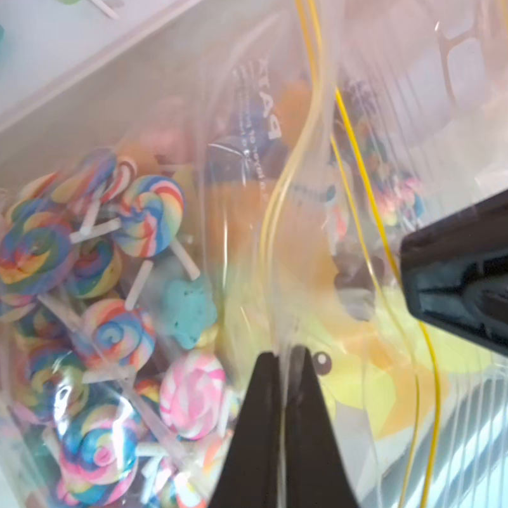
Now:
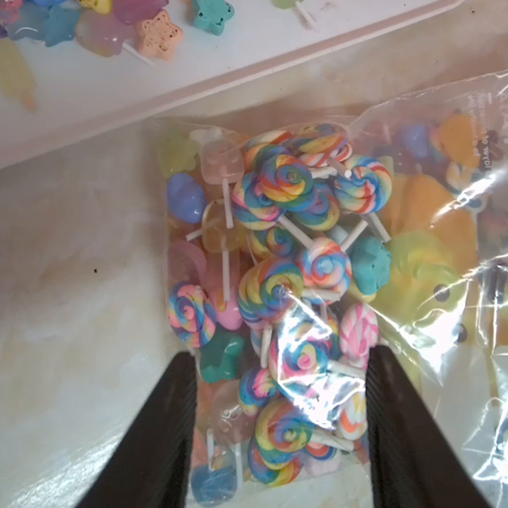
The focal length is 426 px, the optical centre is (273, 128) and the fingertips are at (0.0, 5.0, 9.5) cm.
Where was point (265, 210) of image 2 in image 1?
[15, 294]
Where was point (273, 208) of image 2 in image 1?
[22, 291]
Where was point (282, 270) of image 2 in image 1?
[47, 362]
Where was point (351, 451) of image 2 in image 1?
out of view
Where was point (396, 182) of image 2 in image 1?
[202, 198]
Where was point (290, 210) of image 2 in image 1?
[46, 285]
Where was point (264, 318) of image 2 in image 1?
[47, 418]
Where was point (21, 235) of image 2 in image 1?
out of view
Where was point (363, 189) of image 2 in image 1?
[142, 225]
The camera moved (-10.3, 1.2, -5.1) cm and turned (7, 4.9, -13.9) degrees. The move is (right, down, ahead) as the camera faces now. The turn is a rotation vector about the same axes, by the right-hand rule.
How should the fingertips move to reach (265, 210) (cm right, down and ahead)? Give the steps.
Same point in image 1: (15, 294)
Lens distortion: small
Corrected for the turn = (15, 294) rotated by (-7, -4.9, 13.9) degrees = (-96, 289)
Disparity in x = -96 − 265 = -361 px
Pixels from centre = -96 − 273 = -369 px
Depth = (focal length × move right − pixels from centre × move ahead) ÷ disparity = (426 × (-10.3) − (-369) × (-5.1)) ÷ (-361) = (-4387.8 − 1881.9) ÷ (-361) = -6269.7 ÷ (-361) = 17.4 cm
Right of the camera ≈ -0.3 cm
Down from the camera ≈ 3.1 cm
From the fingertips = (right, down, depth) − fingertips = (-0.3, 3.1, 17.4) − (0.0, 5.0, 9.5) = (-0.3, -1.9, 7.9) cm
If I closed now, would that point be between the fingertips? no
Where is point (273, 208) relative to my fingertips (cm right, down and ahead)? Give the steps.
Same point in image 1: (22, 291)
Lens distortion: small
Corrected for the turn = (22, 291) rotated by (-7, -4.9, 13.9) degrees = (-87, 287)
Disparity in x = -87 − 273 = -360 px
Pixels from centre = -87 − 273 = -360 px
Depth = (focal length × move right − pixels from centre × move ahead) ÷ disparity = (426 × (-10.3) − (-360) × (-5.1)) ÷ (-360) = (-4387.8 − 1836) ÷ (-360) = -6223.8 ÷ (-360) = 17.3 cm
Right of the camera = (x − centre x) × depth ÷ focal length = (273 − 273) × 17.3 ÷ 426 = 0.0 cm
Down from the camera = (y − centre y) × depth ÷ focal length = (208 − 128) × 17.3 ÷ 426 = 3.2 cm
From the fingertips = (right, down, depth) − fingertips = (0.0, 3.2, 17.3) − (0.0, 5.0, 9.5) = (0.0, -1.8, 7.8) cm
If I closed now, would that point be between the fingertips? no
